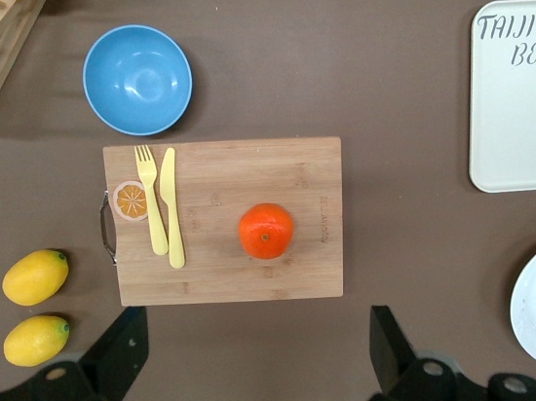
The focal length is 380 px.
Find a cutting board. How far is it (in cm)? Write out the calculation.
Pixel: (225, 177)
Endpoints: (115, 226), (341, 216)
Size in pixels = sqrt((341 - 115)**2 + (226 - 216)**2) = 226 px
Physical size ~ 32.4 cm
Depth = focal length * physical size / size in pixels = 380 * 32.4 / 226 = 54.5 cm
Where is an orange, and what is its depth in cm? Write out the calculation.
Pixel: (266, 226)
Endpoints: (266, 203), (266, 258)
Size in pixels = 258 - 203 = 55 px
Physical size ~ 7.3 cm
Depth = focal length * physical size / size in pixels = 380 * 7.3 / 55 = 50.4 cm
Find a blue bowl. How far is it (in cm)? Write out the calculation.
Pixel: (136, 69)
Endpoints: (137, 24), (137, 134)
Size in pixels = 134 - 24 = 110 px
Physical size ~ 13.6 cm
Depth = focal length * physical size / size in pixels = 380 * 13.6 / 110 = 47.0 cm
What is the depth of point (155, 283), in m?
0.553
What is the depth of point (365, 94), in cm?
53.1
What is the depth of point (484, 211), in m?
0.561
